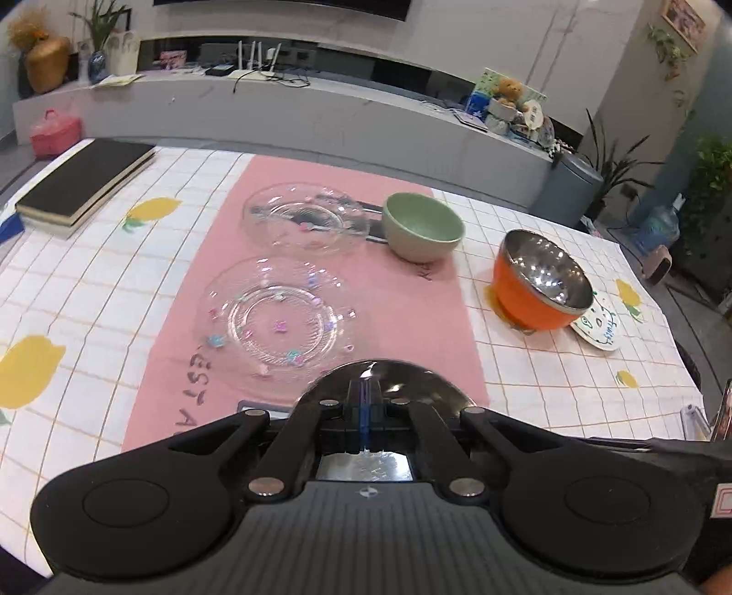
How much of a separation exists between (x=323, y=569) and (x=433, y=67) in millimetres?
1818

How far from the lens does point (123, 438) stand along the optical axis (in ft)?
0.62

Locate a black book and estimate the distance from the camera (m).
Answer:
(87, 175), 0.334 m

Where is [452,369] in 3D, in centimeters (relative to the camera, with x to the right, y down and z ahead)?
(8.0, 5.9, 31.0)

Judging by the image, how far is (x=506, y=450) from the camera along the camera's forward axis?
7.3cm

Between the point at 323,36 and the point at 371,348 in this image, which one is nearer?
the point at 371,348

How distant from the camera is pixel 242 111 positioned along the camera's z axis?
1269 mm

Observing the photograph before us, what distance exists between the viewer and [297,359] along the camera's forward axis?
0.28 metres

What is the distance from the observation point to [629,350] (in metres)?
0.41

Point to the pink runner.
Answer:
(403,302)

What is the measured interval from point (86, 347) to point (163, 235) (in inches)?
6.27

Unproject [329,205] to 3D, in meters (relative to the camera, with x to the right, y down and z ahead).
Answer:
(-0.050, -0.132, 0.435)

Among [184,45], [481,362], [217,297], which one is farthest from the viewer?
[184,45]

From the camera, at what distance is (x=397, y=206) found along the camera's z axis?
397 mm

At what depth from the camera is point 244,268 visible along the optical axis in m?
0.33

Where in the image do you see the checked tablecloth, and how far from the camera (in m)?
(91, 283), 0.264 m

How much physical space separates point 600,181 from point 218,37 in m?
1.97

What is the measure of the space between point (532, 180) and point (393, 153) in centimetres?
73.7

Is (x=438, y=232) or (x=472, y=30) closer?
(x=438, y=232)

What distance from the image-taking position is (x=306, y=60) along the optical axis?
1304 millimetres
